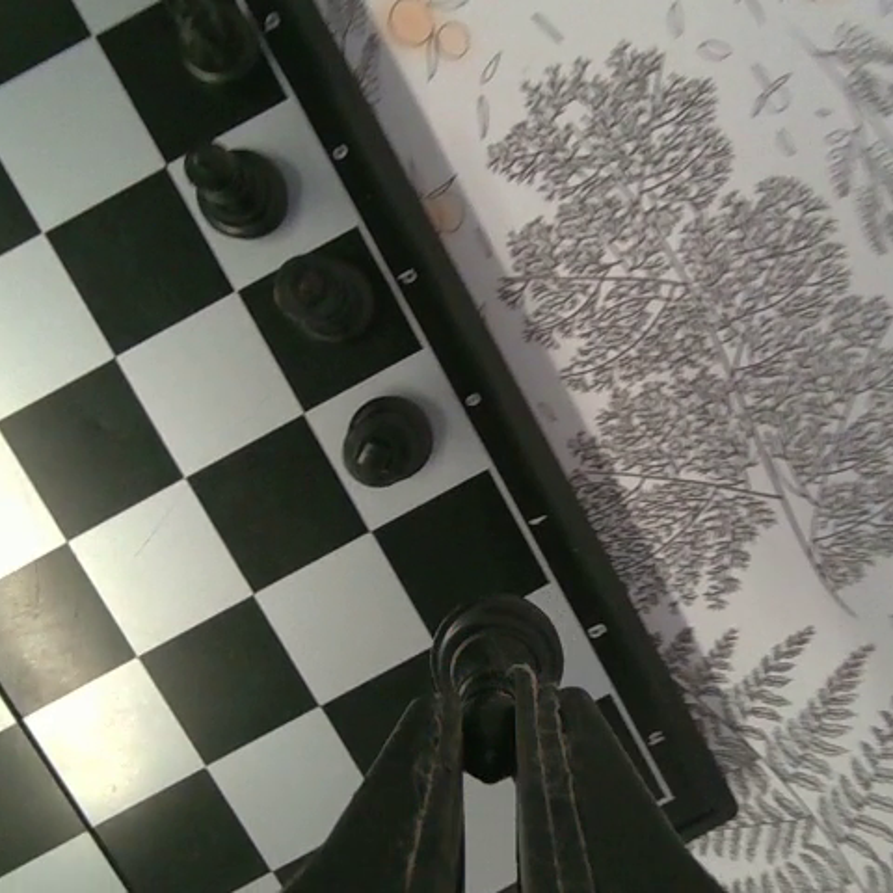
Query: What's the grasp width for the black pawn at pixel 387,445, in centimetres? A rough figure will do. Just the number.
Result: 2
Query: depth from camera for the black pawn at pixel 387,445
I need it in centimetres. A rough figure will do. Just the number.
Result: 18
